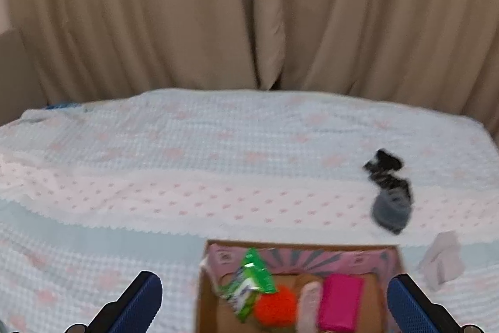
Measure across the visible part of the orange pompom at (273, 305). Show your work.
Physical size ≈ 6.6 cm
Endpoints: (254, 305), (297, 307)
Apparent size = sqrt((297 - 254)^2 + (307 - 305)^2) = 43 px
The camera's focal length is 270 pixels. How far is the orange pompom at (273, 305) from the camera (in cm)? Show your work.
Distance from the camera = focal length * physical size / apparent size = 270 * 6.6 / 43 = 41.4 cm
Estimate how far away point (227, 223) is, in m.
0.543
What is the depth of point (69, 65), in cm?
76.2
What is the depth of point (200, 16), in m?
0.672
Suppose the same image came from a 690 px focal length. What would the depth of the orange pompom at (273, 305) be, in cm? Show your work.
Distance from the camera = focal length * physical size / apparent size = 690 * 6.6 / 43 = 105.9 cm
